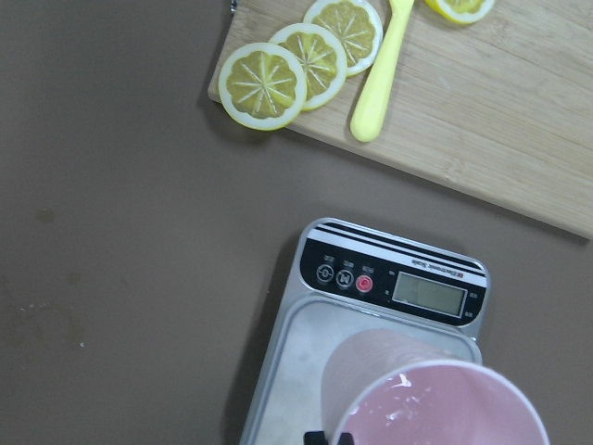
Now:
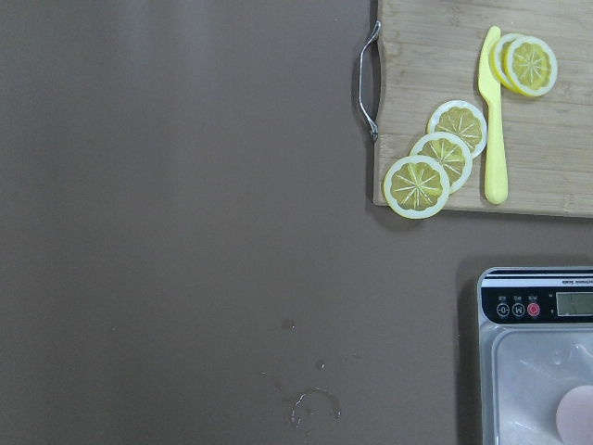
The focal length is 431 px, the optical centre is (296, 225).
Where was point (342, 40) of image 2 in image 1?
out of view
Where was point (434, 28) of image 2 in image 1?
out of view
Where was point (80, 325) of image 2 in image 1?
out of view
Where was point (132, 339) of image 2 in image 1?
out of view
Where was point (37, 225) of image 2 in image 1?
out of view
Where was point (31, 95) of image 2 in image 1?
out of view
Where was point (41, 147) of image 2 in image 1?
out of view
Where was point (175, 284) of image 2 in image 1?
out of view
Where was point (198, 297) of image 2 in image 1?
out of view
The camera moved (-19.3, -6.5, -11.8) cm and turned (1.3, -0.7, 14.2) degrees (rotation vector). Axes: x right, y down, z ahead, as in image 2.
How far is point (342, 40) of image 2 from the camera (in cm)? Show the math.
In image 1: out of view, so can't triangulate
Estimated depth ≈ 41.7 cm
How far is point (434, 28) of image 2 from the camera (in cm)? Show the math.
In image 1: out of view, so can't triangulate
Estimated depth ≈ 40.9 cm
